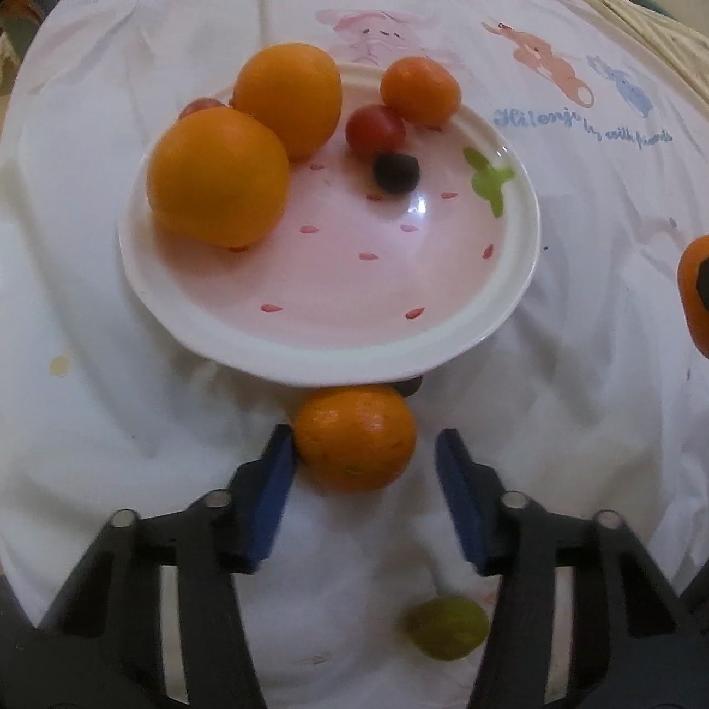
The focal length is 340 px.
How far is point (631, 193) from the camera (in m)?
0.187
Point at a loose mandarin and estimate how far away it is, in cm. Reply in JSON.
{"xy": [355, 445], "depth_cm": 10.3}
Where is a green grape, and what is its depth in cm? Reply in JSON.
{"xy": [448, 628], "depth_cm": 9.4}
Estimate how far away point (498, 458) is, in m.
0.134
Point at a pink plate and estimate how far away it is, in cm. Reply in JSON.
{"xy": [509, 303], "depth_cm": 12.2}
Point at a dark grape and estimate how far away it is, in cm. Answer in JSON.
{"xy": [396, 172], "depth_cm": 14.6}
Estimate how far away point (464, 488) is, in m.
0.084
